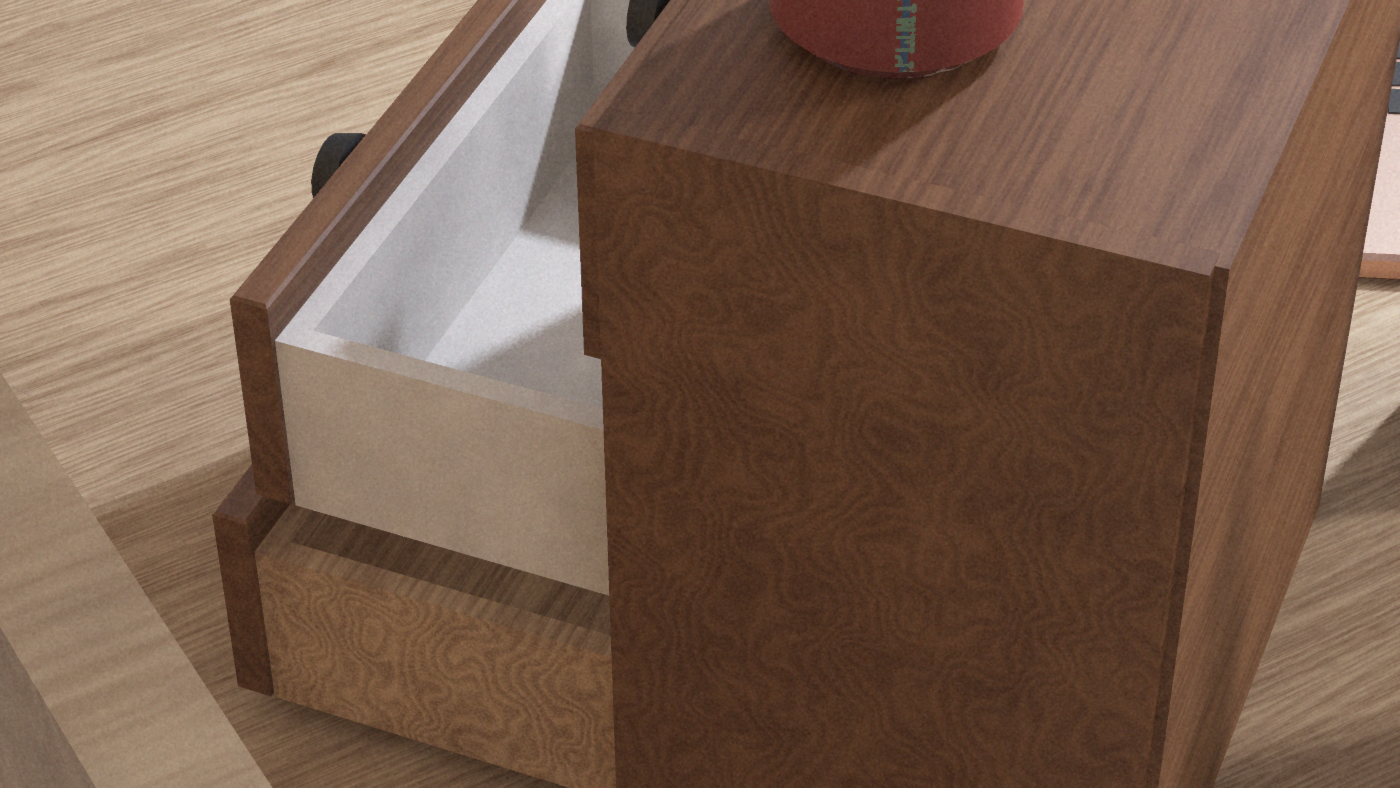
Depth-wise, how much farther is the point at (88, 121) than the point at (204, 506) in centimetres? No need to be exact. Relative to the camera, the point at (88, 121) is deeper than the point at (204, 506) by 17cm.
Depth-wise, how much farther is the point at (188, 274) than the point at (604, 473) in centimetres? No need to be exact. Relative to the camera, the point at (188, 274) is deeper than the point at (604, 473) by 30cm.
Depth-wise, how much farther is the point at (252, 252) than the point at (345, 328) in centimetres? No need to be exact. Relative to the camera, the point at (252, 252) is deeper than the point at (345, 328) by 27cm.
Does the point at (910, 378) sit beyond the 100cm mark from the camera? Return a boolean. False
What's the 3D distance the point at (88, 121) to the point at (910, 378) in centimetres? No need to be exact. The point at (910, 378) lies at a distance from the point at (88, 121) of about 56cm.
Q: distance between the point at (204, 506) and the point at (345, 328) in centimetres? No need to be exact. The segment joining the point at (204, 506) and the point at (345, 328) has a length of 18cm.
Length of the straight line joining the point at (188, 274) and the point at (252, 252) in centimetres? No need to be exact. The point at (188, 274) and the point at (252, 252) sit about 3cm from each other.
